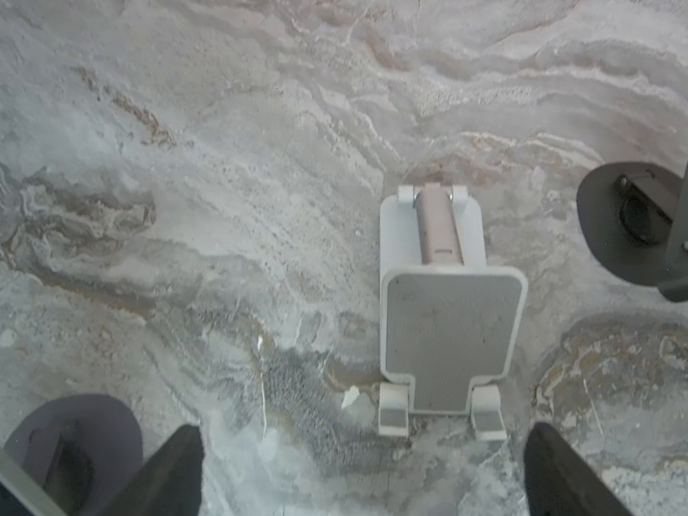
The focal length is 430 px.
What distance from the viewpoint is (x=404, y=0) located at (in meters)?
0.348

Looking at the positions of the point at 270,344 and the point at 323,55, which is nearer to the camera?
the point at 270,344

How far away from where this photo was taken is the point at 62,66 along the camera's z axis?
0.352 m

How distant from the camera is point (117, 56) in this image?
1.151ft

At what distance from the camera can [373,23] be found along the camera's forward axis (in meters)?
0.342

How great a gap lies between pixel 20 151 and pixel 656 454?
0.457 metres

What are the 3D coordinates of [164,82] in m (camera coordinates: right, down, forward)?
(-0.144, -0.133, 0.338)

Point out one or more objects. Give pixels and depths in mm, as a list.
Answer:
- empty white phone stand (447, 318): 205 mm

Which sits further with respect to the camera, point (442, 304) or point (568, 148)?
point (568, 148)

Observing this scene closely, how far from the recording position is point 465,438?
0.813ft

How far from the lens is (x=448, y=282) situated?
192 millimetres

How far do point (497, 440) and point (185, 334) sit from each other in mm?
188

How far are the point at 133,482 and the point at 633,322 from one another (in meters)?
0.276

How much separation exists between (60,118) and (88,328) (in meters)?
0.164

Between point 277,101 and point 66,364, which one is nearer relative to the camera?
point 66,364

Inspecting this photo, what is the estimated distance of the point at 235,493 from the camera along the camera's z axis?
0.817 ft

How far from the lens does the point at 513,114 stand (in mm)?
307

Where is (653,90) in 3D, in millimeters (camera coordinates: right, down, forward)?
(236, -120, 304)
